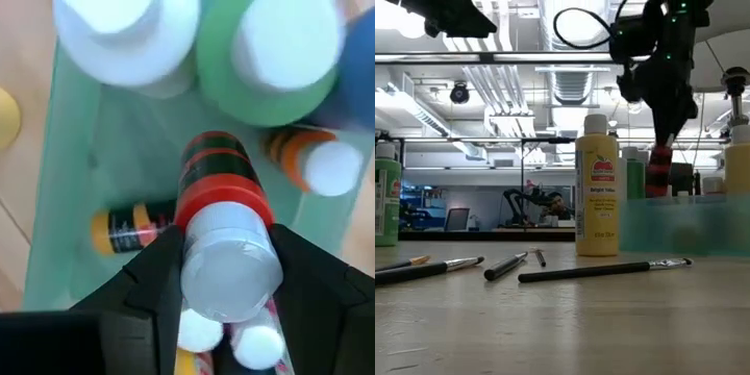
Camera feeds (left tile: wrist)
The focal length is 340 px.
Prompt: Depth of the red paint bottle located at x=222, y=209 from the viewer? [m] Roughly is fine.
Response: around 0.10 m

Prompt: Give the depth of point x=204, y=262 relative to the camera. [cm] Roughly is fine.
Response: around 9 cm

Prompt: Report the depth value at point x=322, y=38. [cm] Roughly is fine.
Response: around 9 cm

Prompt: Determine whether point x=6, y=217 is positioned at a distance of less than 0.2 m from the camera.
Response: no

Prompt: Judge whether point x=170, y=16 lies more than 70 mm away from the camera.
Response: yes

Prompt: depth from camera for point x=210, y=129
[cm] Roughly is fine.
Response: around 25 cm

